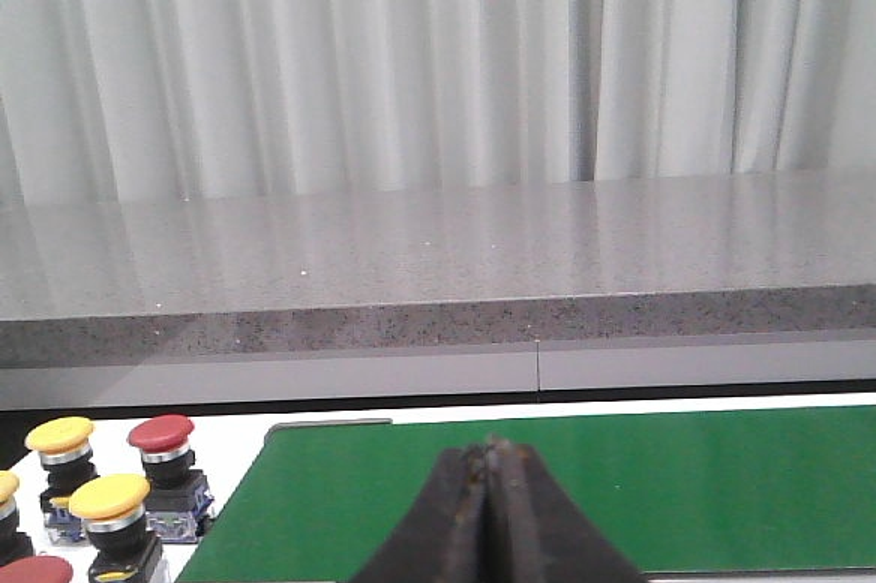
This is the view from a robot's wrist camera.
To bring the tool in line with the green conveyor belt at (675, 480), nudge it right.
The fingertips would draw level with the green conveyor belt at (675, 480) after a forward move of 0.230 meters.
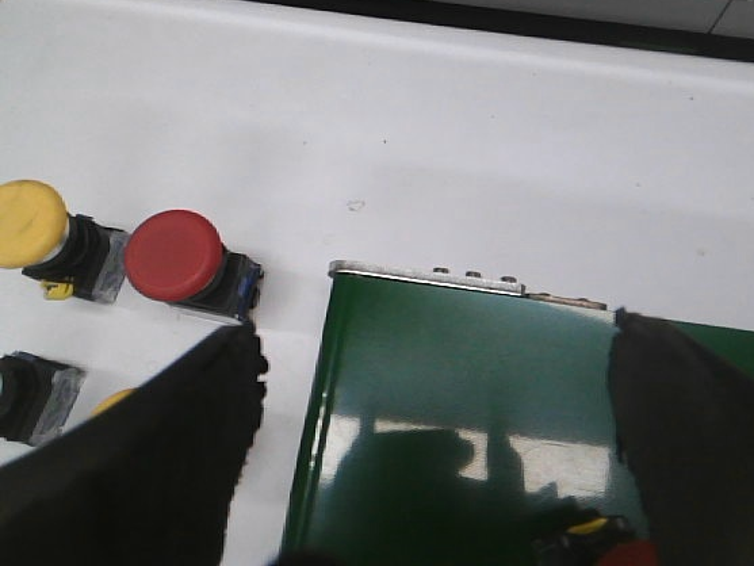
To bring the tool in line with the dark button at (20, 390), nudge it left.
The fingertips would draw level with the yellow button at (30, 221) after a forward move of 0.156 meters.
